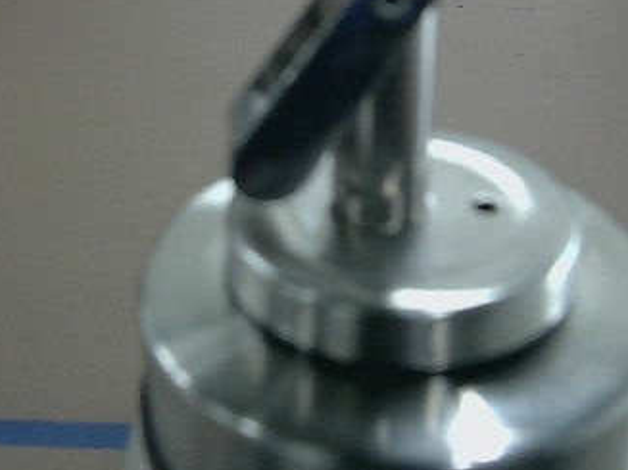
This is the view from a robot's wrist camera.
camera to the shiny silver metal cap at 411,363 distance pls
152 mm
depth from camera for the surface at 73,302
334 mm
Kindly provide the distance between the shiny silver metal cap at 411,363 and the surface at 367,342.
8 mm
